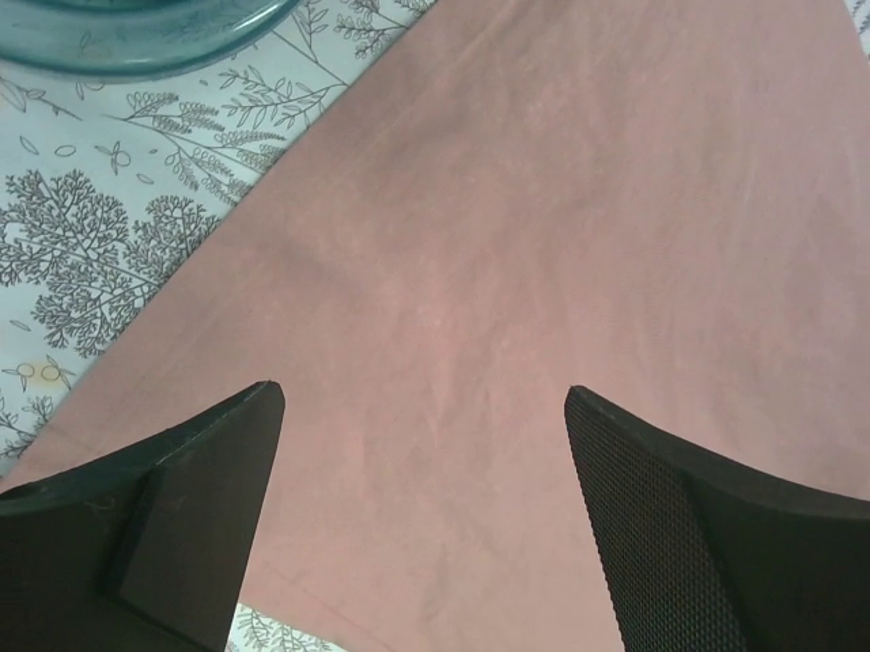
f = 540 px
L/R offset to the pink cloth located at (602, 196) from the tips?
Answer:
9.7 cm right or so.
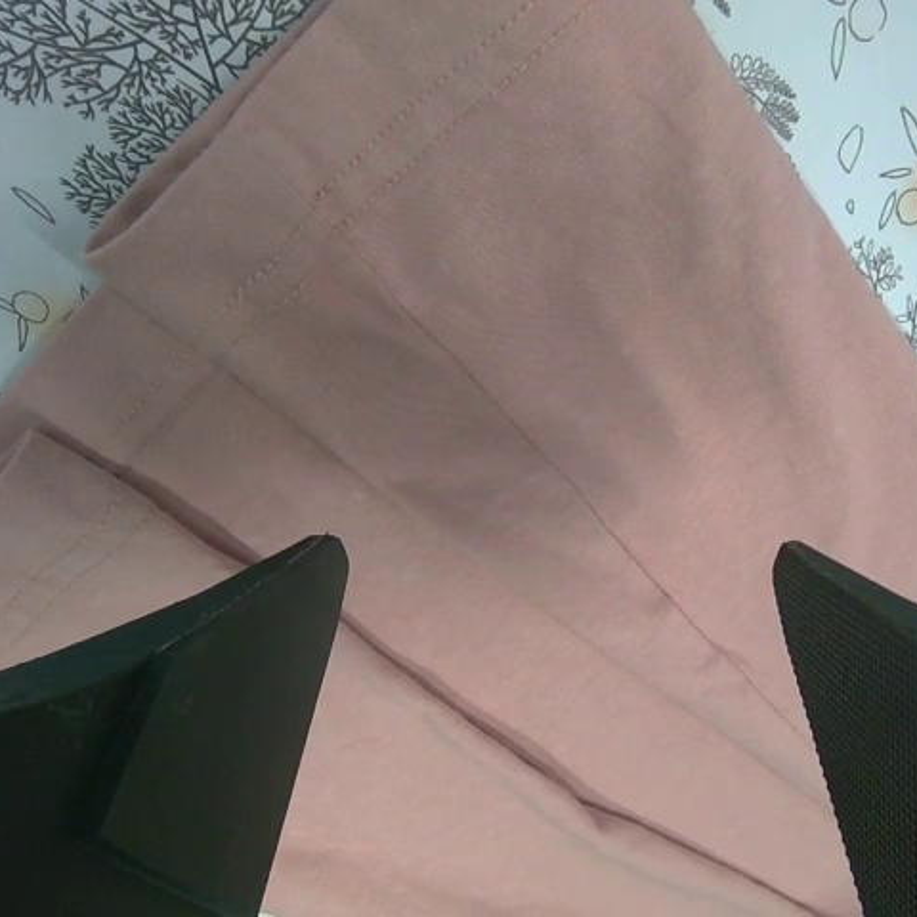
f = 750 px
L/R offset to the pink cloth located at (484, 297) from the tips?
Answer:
1.5 cm left or so.
